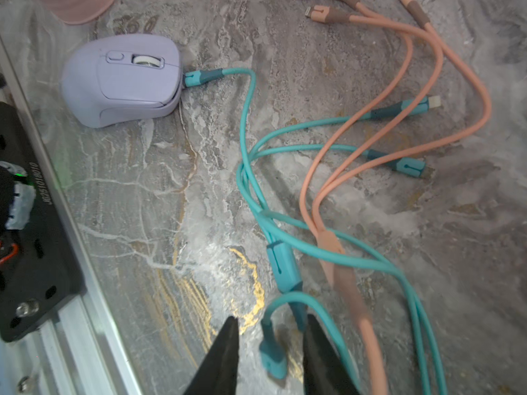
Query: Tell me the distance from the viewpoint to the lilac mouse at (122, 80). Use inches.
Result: The lilac mouse at (122, 80) lies at roughly 6.7 in from the camera.
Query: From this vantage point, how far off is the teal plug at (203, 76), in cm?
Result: In camera coordinates, the teal plug at (203, 76) has a depth of 17.6 cm.
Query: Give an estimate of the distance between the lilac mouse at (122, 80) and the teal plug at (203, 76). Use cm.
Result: The estimated distance from the teal plug at (203, 76) to the lilac mouse at (122, 80) is 5.9 cm.
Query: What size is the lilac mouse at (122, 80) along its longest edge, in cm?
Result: In the real world, the longest dimension of the lilac mouse at (122, 80) is about 9.9 cm.
